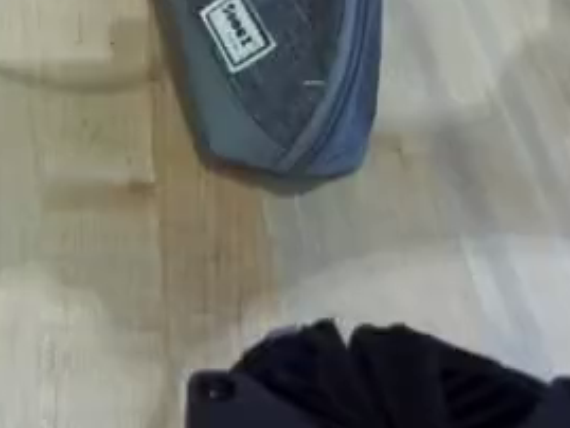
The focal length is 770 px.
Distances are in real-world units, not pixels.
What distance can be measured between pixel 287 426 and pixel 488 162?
29.0 cm

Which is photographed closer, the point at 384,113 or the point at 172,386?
the point at 172,386

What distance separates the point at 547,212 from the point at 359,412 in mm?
277

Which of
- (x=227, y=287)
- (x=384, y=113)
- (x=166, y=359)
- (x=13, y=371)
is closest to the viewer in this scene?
(x=13, y=371)

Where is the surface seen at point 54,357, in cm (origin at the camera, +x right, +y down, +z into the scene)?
(-7.9, 4.9, 25.4)

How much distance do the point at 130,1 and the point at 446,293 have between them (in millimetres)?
203

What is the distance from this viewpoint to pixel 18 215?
284 millimetres

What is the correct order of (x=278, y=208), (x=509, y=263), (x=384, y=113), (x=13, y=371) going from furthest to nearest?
1. (x=384, y=113)
2. (x=509, y=263)
3. (x=278, y=208)
4. (x=13, y=371)

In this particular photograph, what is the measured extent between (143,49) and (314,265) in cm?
13.3

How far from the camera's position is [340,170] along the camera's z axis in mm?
338

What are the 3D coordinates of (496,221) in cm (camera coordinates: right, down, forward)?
(9.5, 0.4, 37.2)

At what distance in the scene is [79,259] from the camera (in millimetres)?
281

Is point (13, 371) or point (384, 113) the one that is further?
point (384, 113)

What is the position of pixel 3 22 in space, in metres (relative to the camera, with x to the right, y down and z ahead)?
(-0.127, -0.087, 0.343)

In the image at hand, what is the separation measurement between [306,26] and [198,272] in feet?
0.338

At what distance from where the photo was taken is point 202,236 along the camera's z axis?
30.8cm

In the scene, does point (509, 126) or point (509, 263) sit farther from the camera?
point (509, 126)

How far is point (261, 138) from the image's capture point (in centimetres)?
31.6

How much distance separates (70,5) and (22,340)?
0.181 metres

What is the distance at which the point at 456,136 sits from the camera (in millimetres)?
400

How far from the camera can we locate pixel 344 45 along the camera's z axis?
300 mm

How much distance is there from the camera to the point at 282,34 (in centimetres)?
31.2

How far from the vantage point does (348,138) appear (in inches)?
12.56
